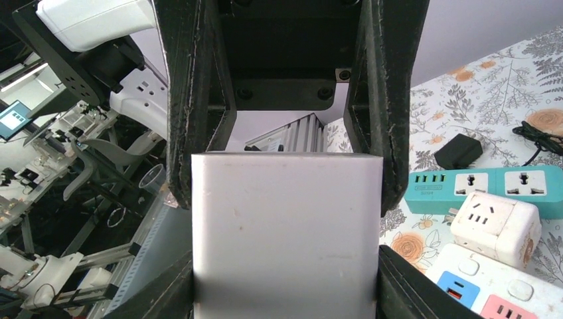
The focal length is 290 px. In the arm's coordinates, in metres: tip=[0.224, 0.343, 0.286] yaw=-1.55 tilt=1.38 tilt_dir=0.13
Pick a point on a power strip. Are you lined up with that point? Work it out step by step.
Power strip: at (530, 184)
Where the gripper would land if it went straight down: (288, 263)
Gap right in the image ≈ 0.163 m
Gap up in the image ≈ 0.176 m
Image right, in the arm's axes = (cos(yaw), sin(yaw)) = (cos(-1.55), sin(-1.55)) = (0.021, -1.000)
Image up, in the arm's axes = (-sin(yaw), cos(yaw)) = (1.000, 0.021)
Move = gap right × image right + gap up × image up = 0.163 × (0.021, -1.000) + 0.176 × (1.000, 0.021) = (0.179, -0.159) m
Goal = tip + move = (0.224, 0.343) + (0.179, -0.159) = (0.403, 0.184) m
Distance to move = √(0.179² + (-0.159)²) = 0.239 m
Lined up (within 0.02 m)? 0.239 ≥ 0.02, so no
